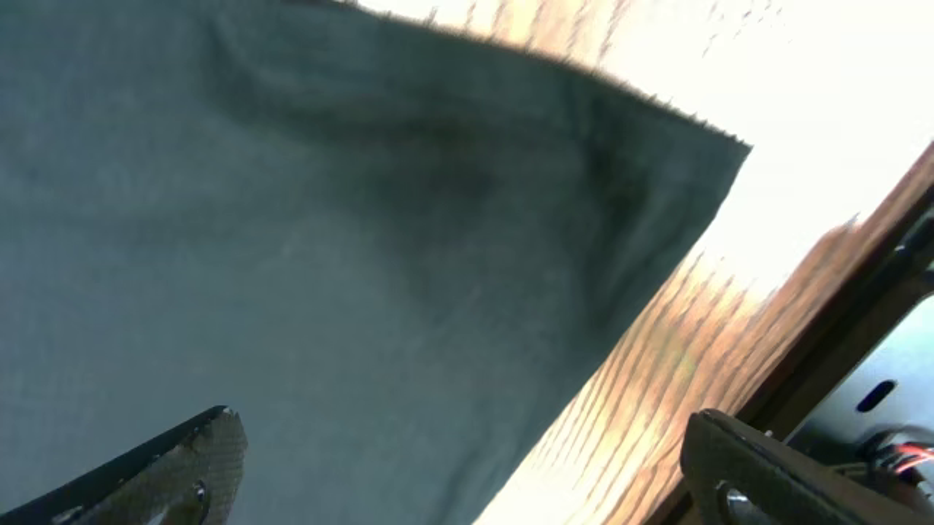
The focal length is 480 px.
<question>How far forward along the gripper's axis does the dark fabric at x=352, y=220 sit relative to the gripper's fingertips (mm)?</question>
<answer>The dark fabric at x=352, y=220: 89 mm.</answer>
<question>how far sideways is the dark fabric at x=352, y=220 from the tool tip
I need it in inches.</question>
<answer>Maybe 1.6 in to the left.</answer>
